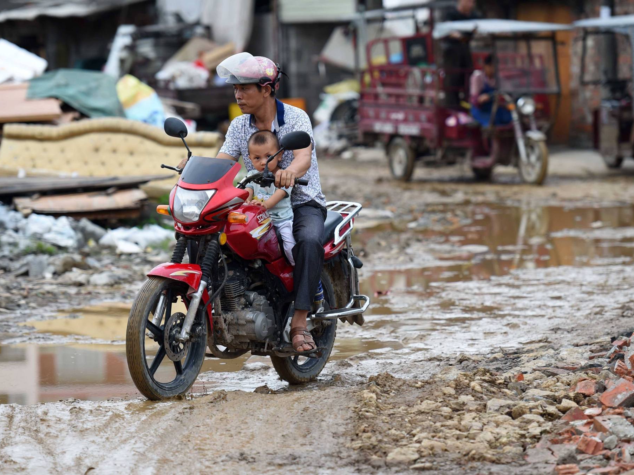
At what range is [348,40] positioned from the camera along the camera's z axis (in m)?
42.9

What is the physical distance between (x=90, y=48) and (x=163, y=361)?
39.6 meters

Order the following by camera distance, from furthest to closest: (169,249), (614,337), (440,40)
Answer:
(440,40) → (169,249) → (614,337)

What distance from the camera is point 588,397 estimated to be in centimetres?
790

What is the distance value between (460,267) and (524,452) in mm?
9822

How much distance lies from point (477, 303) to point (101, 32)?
37.0 meters

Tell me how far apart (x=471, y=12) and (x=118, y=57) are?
14548mm

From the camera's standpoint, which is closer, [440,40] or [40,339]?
[40,339]

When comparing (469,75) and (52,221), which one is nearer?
(52,221)

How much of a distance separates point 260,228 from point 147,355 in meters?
2.57

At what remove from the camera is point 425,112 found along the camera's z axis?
28.8 m

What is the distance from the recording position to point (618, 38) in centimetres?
3183

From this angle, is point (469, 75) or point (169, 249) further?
point (469, 75)

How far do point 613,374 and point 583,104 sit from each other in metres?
27.7

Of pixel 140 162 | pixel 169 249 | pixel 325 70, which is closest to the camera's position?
pixel 169 249

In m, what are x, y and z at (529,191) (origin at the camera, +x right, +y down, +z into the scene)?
(3.41, -0.74, 26.79)

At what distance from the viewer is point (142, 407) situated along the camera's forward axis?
27.4ft

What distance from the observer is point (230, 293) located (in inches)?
355

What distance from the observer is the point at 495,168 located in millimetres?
33962

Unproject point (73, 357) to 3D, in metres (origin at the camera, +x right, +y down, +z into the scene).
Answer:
(-1.62, 0.80, 11.09)

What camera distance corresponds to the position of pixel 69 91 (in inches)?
1009

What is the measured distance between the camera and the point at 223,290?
9.04 meters

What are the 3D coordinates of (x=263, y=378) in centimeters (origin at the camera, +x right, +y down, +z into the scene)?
(-33, 87, 1034)
